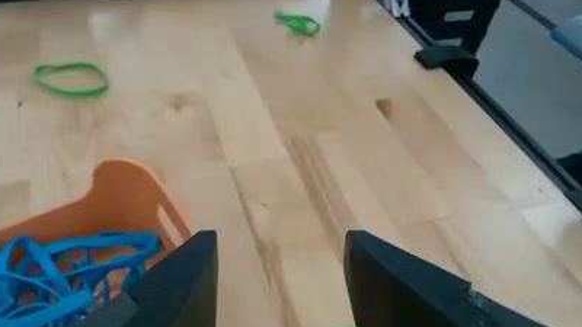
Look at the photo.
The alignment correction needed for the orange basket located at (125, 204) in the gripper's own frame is 8 cm to the left and 5 cm down.
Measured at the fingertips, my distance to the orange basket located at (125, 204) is 18 cm.
